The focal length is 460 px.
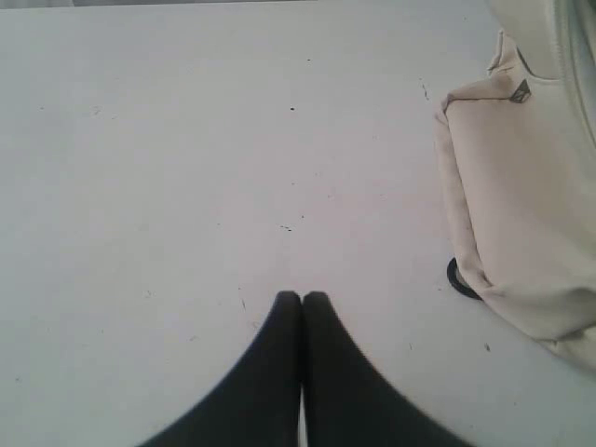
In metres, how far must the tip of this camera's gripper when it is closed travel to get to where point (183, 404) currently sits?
0.156

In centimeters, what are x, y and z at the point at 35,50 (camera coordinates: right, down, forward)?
(-33.0, -19.3, 58.5)

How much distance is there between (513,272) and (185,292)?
196 millimetres

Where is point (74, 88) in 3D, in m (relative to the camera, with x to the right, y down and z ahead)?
(-0.243, -0.125, 0.508)

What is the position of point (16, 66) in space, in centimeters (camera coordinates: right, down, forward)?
(-33.5, -16.3, 55.4)

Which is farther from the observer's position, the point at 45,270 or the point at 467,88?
the point at 467,88

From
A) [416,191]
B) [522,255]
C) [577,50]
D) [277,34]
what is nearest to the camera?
[577,50]

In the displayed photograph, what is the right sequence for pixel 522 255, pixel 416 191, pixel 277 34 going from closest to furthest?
pixel 522 255
pixel 416 191
pixel 277 34

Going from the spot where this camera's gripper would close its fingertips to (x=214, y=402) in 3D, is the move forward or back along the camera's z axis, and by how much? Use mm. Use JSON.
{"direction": "back", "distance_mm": 50}

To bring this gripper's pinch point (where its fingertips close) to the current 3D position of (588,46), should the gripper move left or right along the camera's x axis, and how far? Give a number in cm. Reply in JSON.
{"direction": "right", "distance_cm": 11.6}

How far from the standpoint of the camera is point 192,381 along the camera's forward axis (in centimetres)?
25.2

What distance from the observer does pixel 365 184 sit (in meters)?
0.369

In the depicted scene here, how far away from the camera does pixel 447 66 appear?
0.509 metres

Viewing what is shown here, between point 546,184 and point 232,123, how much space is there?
27.5 cm

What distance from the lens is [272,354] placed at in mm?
85

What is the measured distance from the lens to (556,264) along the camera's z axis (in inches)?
9.40

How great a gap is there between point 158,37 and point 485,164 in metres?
0.453

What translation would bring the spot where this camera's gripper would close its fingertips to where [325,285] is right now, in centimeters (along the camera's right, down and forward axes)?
(1.7, 2.1, 17.7)

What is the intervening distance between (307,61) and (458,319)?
1.169 feet

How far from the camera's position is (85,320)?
0.930ft

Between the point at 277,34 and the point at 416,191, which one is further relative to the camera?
the point at 277,34

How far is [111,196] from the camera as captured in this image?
0.371 m

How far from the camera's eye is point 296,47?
55.9 centimetres

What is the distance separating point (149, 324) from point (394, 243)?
0.555 ft

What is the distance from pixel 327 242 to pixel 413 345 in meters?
0.093

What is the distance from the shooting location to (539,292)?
234 millimetres

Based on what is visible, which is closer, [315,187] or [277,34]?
[315,187]
